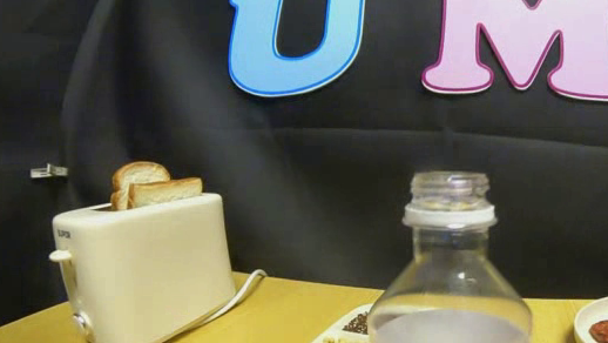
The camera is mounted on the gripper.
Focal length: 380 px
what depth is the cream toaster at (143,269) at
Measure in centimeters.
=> 36.7 centimeters.
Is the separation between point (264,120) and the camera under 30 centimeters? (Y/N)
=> N.
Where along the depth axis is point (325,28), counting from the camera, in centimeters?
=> 65.0 centimeters.
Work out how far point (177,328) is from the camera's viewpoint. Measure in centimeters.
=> 39.6 centimeters.
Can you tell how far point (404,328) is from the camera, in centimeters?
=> 10.8 centimeters.
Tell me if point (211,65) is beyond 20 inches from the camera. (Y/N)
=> Y.
